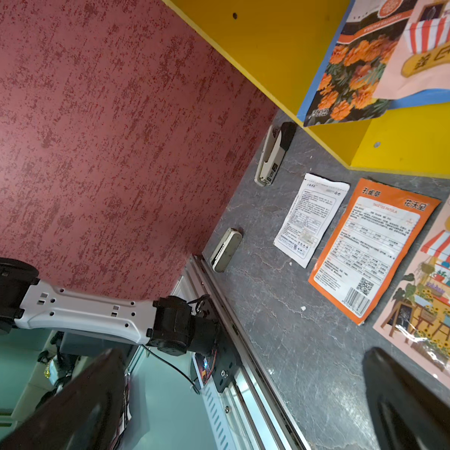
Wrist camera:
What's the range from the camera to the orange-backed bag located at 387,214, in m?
around 0.34 m
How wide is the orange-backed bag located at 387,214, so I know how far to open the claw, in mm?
around 100 mm
